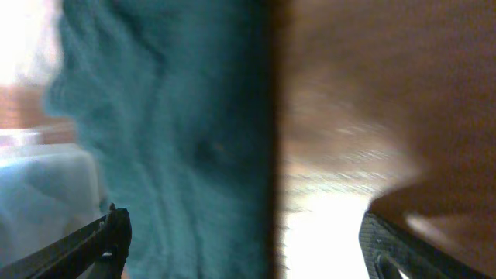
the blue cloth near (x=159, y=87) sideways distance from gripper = left: 2 in
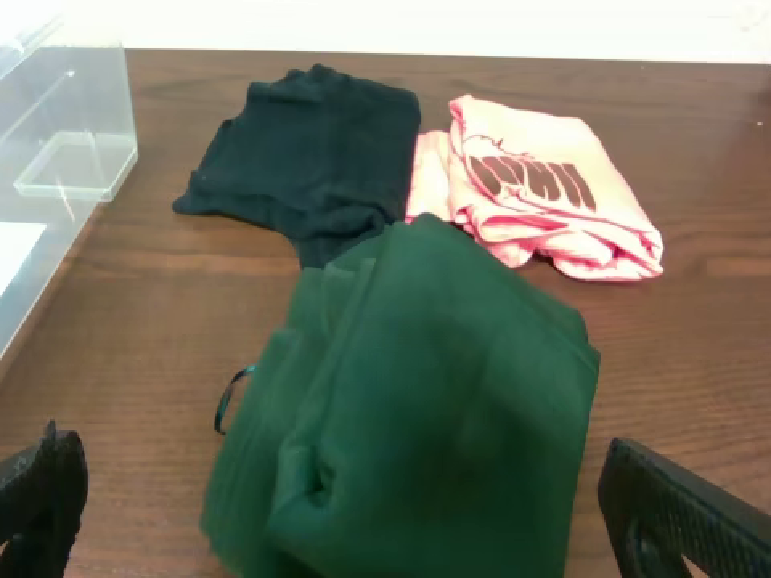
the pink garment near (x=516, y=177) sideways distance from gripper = right: 4 in
